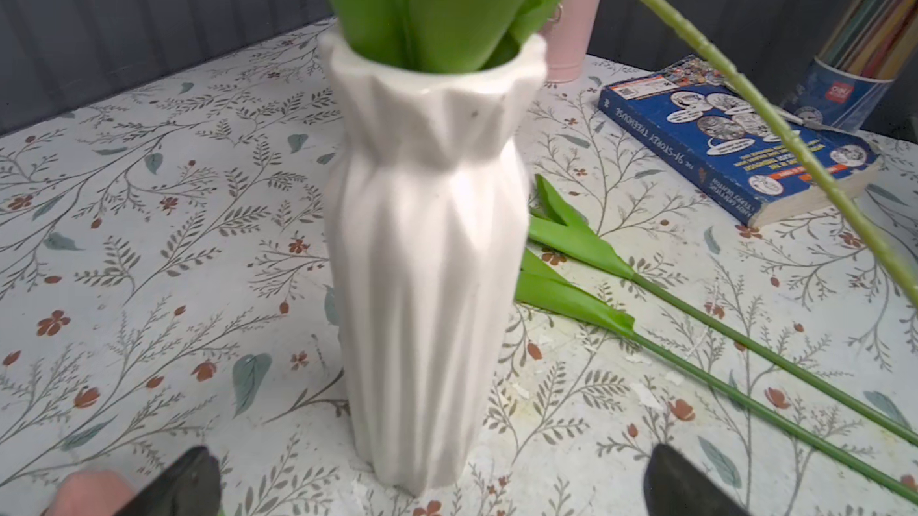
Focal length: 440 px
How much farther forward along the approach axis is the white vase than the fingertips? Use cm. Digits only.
2.7
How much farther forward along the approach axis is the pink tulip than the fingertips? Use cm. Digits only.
3.7
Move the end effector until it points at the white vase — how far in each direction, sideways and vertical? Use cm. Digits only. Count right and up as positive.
-0.1, 3.0
